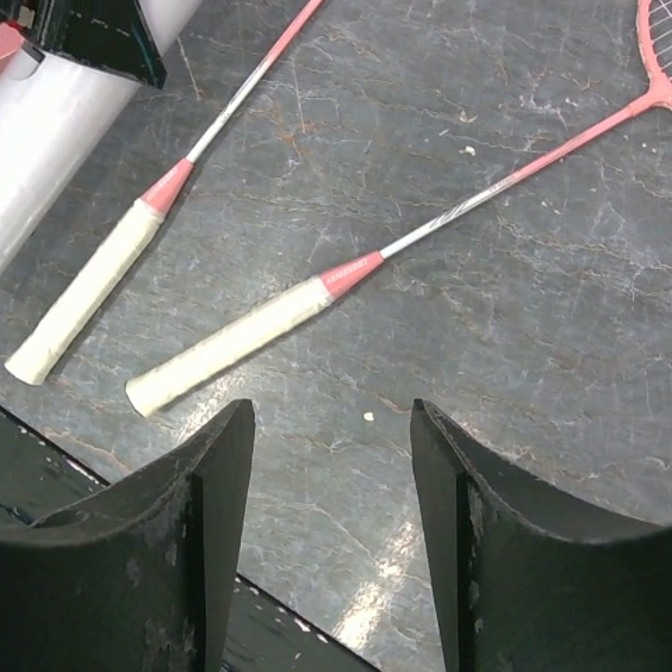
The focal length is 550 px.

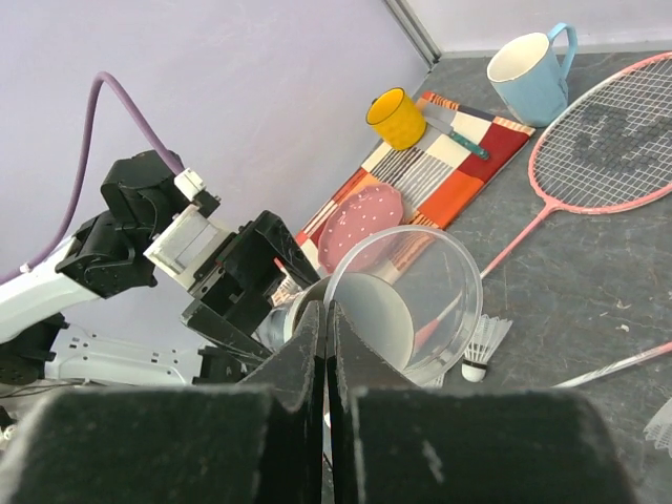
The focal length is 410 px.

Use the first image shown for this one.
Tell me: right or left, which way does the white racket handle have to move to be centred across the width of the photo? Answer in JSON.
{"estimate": "right"}
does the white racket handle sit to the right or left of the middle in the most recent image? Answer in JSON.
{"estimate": "right"}
